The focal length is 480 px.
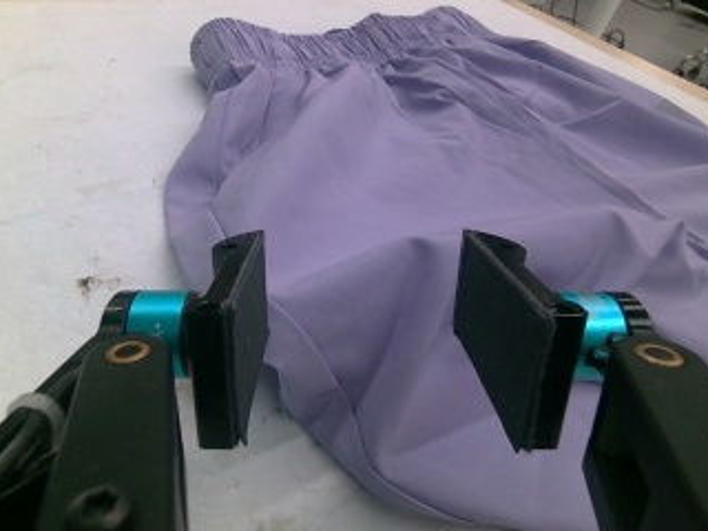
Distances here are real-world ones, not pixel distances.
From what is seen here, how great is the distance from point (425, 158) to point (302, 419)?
6.18 inches

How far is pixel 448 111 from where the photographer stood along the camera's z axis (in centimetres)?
27.0

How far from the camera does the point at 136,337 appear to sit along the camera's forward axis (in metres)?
0.070

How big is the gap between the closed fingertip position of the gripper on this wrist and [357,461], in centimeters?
3.8

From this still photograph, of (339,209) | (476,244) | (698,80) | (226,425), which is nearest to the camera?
(226,425)

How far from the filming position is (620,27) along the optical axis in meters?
3.146

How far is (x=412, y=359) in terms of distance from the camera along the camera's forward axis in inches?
5.49

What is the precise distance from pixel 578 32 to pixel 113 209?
0.502m

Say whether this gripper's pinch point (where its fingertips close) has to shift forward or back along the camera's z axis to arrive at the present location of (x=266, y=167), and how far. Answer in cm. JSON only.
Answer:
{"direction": "forward", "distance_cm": 7.6}

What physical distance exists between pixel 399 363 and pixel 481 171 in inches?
5.34

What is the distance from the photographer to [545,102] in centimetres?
30.9

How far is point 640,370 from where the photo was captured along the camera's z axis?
0.225 feet

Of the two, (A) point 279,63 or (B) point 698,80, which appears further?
(B) point 698,80

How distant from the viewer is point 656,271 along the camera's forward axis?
21.0 cm

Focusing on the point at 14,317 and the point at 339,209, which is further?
the point at 339,209

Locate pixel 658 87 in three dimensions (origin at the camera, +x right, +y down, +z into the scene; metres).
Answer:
(0.256, -0.151, 0.422)

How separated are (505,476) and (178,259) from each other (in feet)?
0.392

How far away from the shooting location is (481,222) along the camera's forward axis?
21.1cm

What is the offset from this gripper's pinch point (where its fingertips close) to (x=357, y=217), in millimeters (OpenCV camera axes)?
(-1, -27, 82)

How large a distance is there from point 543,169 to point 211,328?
0.742ft

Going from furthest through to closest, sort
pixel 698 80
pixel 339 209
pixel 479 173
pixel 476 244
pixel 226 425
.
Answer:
pixel 698 80
pixel 479 173
pixel 339 209
pixel 476 244
pixel 226 425

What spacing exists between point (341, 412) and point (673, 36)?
13.309 feet

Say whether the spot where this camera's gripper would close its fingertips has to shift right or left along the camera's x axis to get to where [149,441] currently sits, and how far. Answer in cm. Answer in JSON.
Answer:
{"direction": "left", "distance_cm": 2.5}

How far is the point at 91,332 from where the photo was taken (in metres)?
0.136

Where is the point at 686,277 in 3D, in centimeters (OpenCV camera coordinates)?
(14.0, 0.5, 21.1)

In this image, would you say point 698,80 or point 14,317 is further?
point 698,80

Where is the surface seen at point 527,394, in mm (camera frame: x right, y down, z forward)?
(28, 21, 81)
